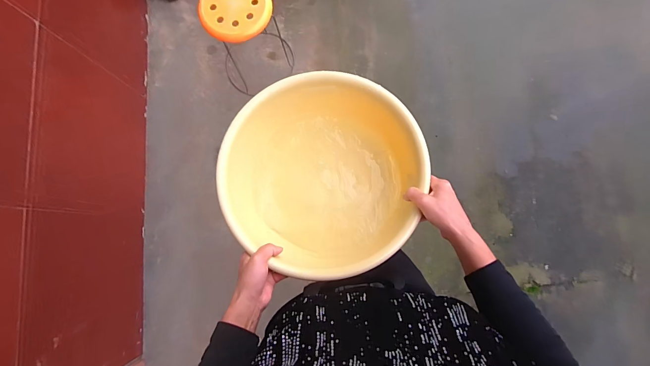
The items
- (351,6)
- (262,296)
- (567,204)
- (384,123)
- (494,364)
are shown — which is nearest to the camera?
(494,364)

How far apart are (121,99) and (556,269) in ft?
6.680

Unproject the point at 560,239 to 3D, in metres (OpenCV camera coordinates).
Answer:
(1.072, 0.256, 1.437)

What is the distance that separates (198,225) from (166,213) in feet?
0.479

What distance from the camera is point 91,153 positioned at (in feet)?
3.736

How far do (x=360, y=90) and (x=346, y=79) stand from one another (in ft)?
0.104

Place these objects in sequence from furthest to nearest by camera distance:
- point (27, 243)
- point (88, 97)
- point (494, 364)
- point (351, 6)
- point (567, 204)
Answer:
point (351, 6), point (567, 204), point (88, 97), point (27, 243), point (494, 364)

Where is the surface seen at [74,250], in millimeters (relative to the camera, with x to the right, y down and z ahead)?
(-821, 222, 1035)

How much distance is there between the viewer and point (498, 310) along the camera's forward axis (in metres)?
0.463

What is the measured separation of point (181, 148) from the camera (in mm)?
1381

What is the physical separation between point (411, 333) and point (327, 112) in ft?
1.403

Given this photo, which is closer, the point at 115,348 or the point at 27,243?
the point at 27,243

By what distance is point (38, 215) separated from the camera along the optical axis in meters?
0.904

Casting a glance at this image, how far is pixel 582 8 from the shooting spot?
156.5 centimetres

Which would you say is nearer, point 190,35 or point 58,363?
point 58,363

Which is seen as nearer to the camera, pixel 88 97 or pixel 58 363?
pixel 58 363

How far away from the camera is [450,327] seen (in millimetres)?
310

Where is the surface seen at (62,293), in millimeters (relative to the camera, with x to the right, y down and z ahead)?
(-802, 337, 964)

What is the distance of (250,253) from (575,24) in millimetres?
1991

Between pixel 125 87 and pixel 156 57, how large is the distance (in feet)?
0.888

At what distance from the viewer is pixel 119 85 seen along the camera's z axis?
128.8 cm

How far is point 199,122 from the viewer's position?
140.8cm

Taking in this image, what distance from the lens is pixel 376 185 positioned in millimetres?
644
